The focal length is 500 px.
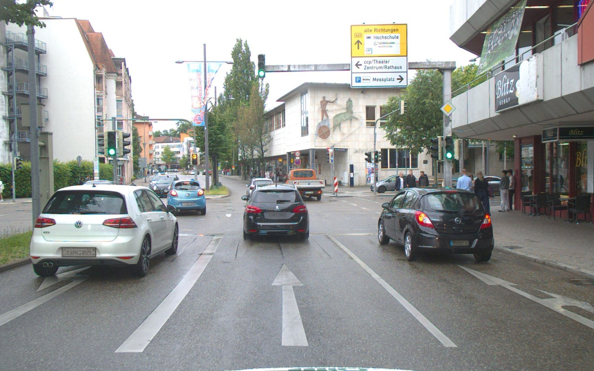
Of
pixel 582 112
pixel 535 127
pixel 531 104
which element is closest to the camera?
pixel 582 112

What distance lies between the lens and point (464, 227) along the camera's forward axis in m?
9.52

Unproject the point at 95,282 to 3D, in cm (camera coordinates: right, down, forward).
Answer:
(-317, 146, 766)

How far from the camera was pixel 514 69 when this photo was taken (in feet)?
45.1

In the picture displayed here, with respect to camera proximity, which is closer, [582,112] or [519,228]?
[582,112]

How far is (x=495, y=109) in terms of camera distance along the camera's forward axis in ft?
52.0

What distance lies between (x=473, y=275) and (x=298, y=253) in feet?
12.9

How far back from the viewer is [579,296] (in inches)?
279

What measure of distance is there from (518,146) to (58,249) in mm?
19288

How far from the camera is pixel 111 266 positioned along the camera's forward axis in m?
7.65

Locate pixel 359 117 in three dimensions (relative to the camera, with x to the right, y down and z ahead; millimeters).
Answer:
(5995, -6369, 51571)

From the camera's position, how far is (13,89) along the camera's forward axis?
6598 centimetres

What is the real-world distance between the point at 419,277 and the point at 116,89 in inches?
2951

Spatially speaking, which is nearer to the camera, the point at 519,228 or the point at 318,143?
the point at 519,228

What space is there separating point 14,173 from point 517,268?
132 ft

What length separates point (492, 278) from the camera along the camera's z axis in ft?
27.6

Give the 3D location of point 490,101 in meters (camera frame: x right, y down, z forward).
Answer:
(6.15, -2.51, 16.32)

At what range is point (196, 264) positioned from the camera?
9464 millimetres

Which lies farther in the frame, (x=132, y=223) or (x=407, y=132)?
(x=407, y=132)

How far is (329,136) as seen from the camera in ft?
166

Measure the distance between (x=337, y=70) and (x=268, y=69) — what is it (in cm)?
257

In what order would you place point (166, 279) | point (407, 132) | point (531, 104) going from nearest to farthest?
1. point (166, 279)
2. point (531, 104)
3. point (407, 132)

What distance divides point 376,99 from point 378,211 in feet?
99.5
